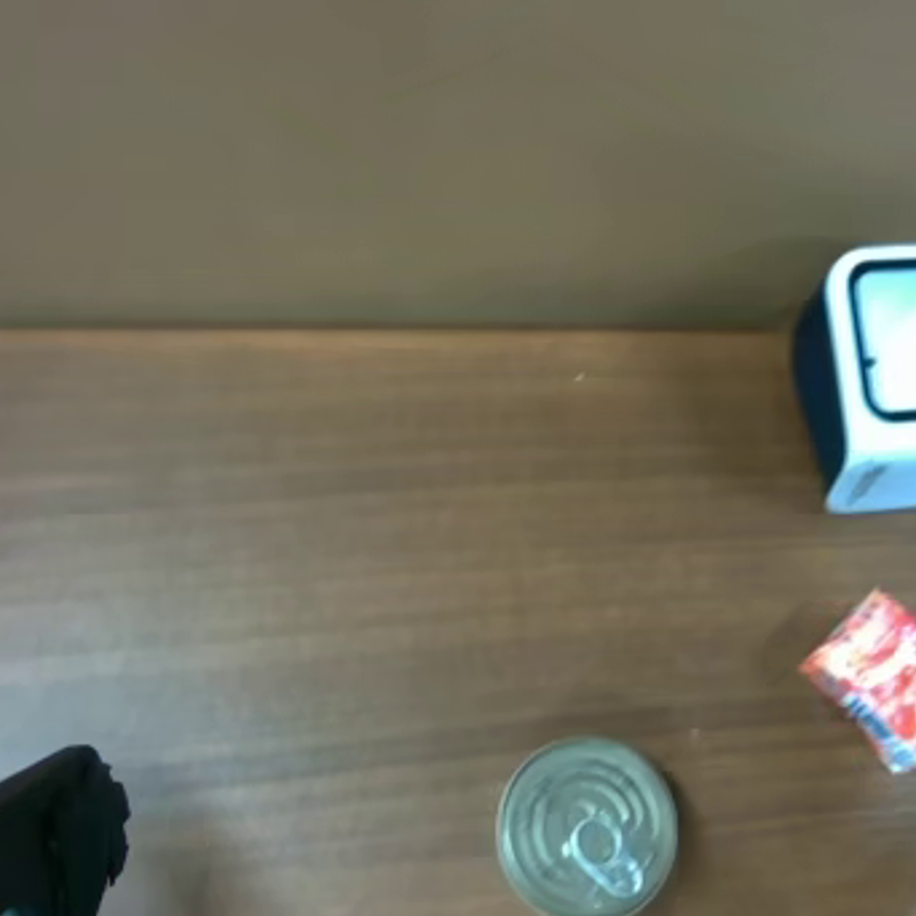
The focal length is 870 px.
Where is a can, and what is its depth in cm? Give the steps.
Pixel: (585, 807)
Endpoints: (496, 831), (676, 831)
Size in the image = 676 - 496 = 180 px
Actual size: about 7.6 cm
Distance from the camera = focal length * actual size / size in the image = 870 * 7.6 / 180 = 36.7 cm
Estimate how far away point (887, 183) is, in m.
0.443
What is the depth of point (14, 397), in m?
0.457
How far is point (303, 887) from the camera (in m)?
0.372
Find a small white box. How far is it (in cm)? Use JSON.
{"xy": [893, 357], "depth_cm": 43.3}
